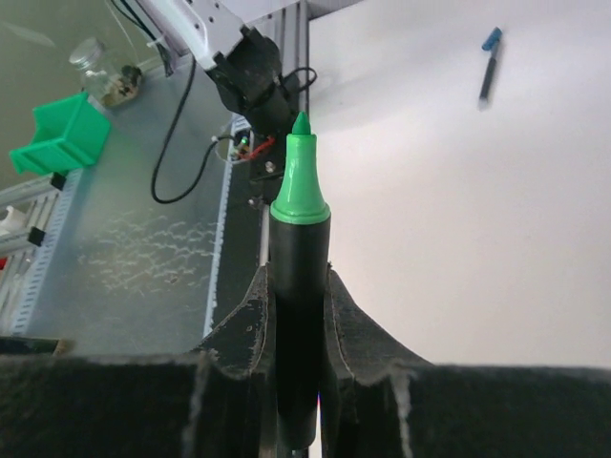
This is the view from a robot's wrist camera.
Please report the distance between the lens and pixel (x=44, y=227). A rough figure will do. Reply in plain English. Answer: In camera coordinates, pixel (x=44, y=227) has a depth of 0.74 m.
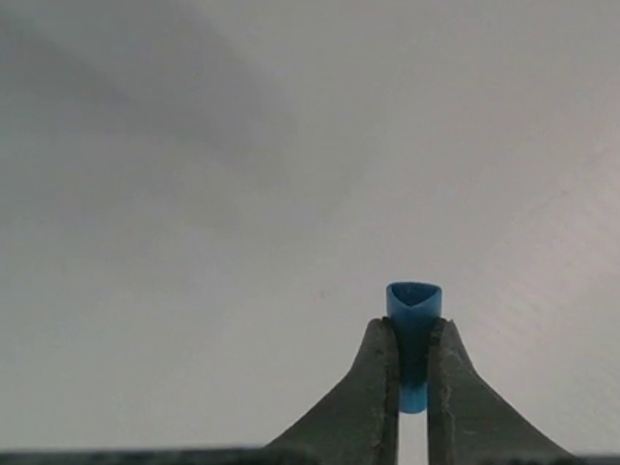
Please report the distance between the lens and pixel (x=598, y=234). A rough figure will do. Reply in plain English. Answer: In camera coordinates, pixel (x=598, y=234) has a depth of 0.19 m.
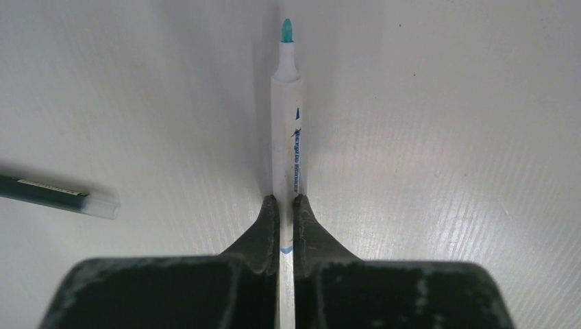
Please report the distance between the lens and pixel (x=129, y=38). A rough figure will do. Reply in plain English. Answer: In camera coordinates, pixel (x=129, y=38) has a depth of 0.11 m.
